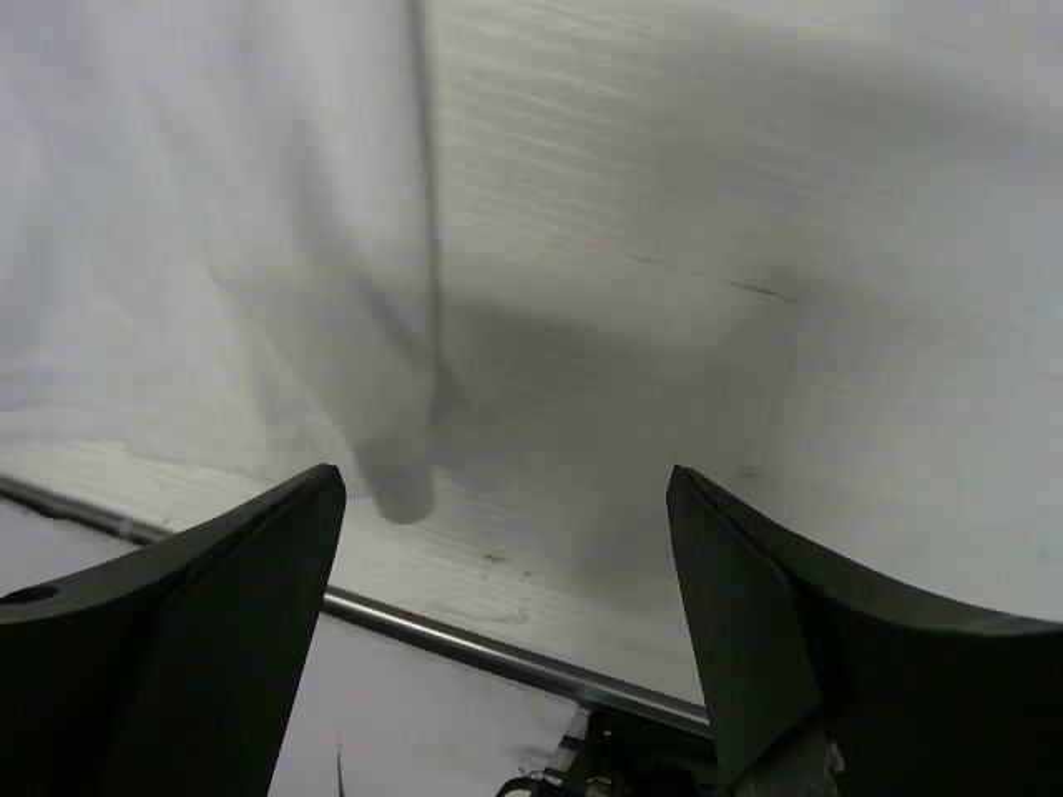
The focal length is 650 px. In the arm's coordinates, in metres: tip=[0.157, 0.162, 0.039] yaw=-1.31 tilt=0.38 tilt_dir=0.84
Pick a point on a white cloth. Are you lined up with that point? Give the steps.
White cloth: pixel (220, 298)
Going straight down, the gripper lands at: (533, 408)
Gap right in the image ≈ -0.088 m
Gap up in the image ≈ 0.023 m
Image right, in the arm's axes = (cos(yaw), sin(yaw)) = (cos(-1.31), sin(-1.31)) = (0.258, -0.966)
Image up, in the arm's axes = (-sin(yaw), cos(yaw)) = (0.966, 0.258)
Move = gap right × image right + gap up × image up = -0.088 × (0.258, -0.966) + 0.023 × (0.966, 0.258) = (0.000, 0.091) m
Goal = tip + move = (0.157, 0.162) + (0.000, 0.091) = (0.157, 0.253) m
Distance to move = √(0.000² + 0.091²) = 0.091 m
Lined up (within 0.02 m)? 0.091 ≥ 0.02, so no
